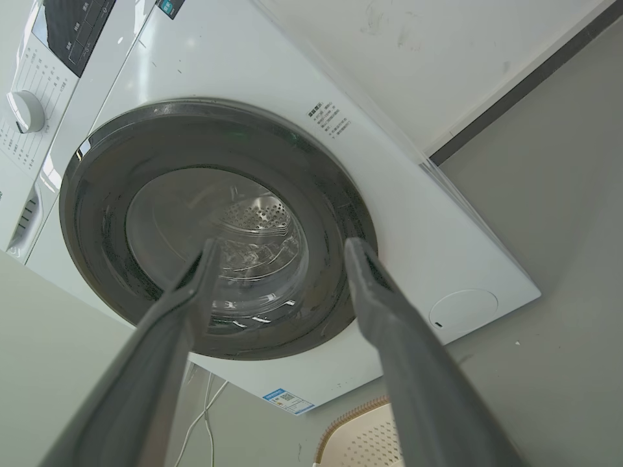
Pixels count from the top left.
[request] For the point at (610, 108) and the door at (215, 226), which is farther from the camera? Answer in a sentence.
[reply] That would be the point at (610, 108).
[request] Estimate how far from the lens the point at (41, 138) is. [cm] Tell me briefly.
[reply] Maybe 41.2 cm.
[request] Give the depth of the point at (121, 335) relative to the camera. [cm] Answer in a sentence.
[reply] I'd estimate 120.3 cm.
